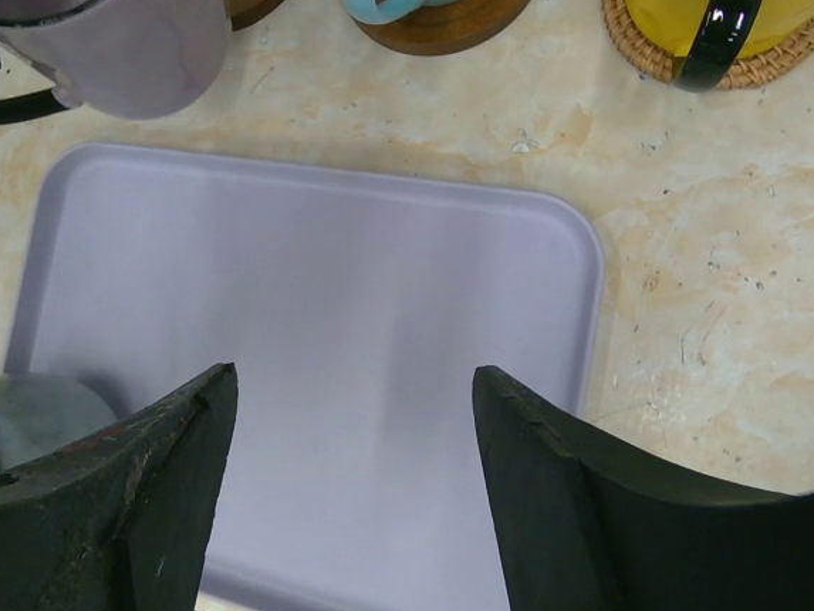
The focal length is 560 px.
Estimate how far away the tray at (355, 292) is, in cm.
27.9
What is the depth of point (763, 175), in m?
0.243
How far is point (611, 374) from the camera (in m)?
0.251
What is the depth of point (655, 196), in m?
0.253
